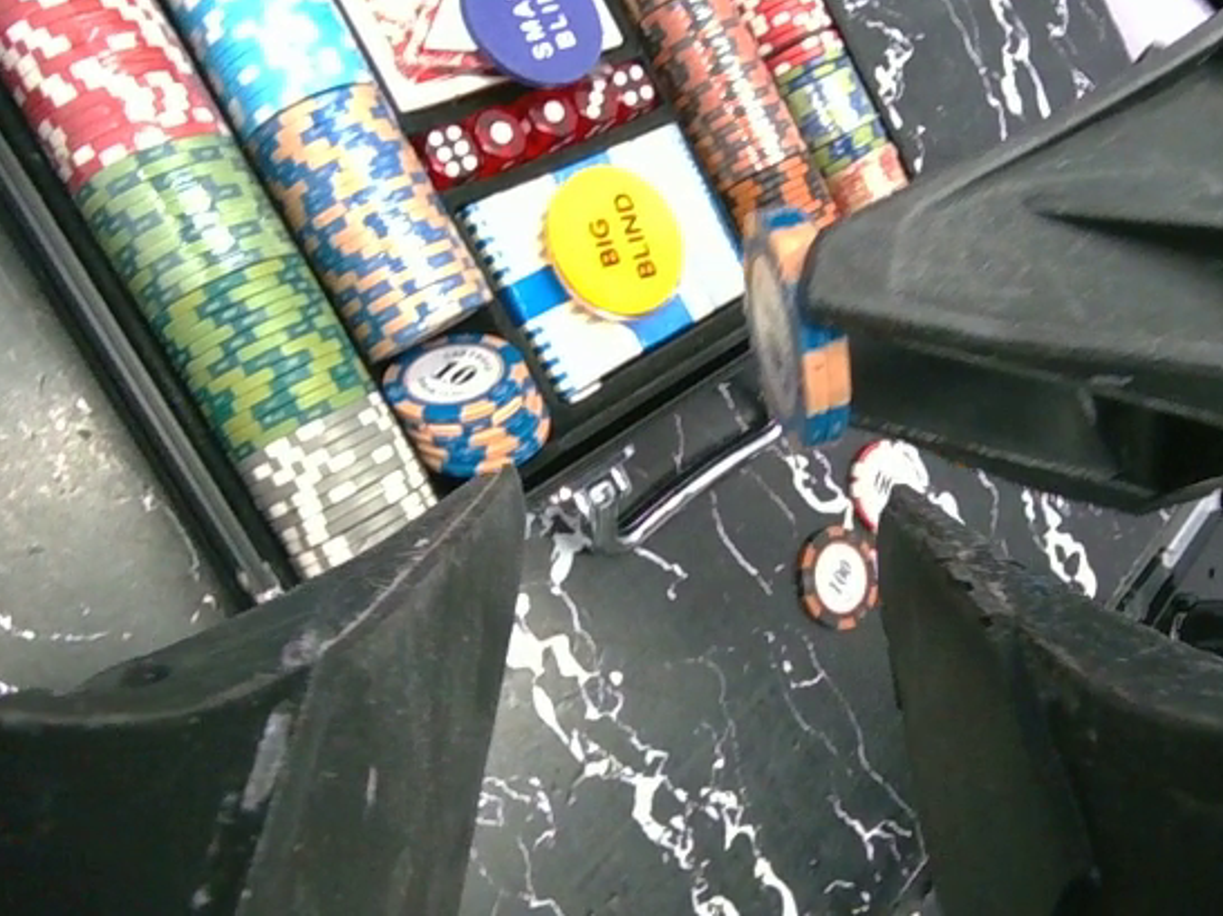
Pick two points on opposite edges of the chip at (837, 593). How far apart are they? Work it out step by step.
Physical size ≈ 4.0 cm
Opposite edges: (837, 527), (837, 630)
Size in the image = 630 - 527 = 103 px
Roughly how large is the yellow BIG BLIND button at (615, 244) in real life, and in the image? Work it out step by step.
Physical size ≈ 4.8 cm
Opposite edges: (575, 176), (654, 309)
Size in the image = √((654 - 575)² + (309 - 176)²) = 155 px
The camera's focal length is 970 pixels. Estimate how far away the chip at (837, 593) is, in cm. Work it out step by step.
Depth = focal length × physical size / size in the image = 970 × 4.0 / 103 = 37.7 cm
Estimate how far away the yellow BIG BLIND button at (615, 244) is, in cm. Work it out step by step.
Depth = focal length × physical size / size in the image = 970 × 4.8 / 155 = 30.0 cm
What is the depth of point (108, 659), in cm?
24.0
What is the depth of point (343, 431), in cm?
23.7
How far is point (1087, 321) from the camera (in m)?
0.137
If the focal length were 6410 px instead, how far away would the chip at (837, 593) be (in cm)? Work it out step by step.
Depth = focal length × physical size / size in the image = 6410 × 4.0 / 103 = 248.9 cm
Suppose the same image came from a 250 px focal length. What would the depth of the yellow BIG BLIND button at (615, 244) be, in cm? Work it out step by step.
Depth = focal length × physical size / size in the image = 250 × 4.8 / 155 = 7.7 cm
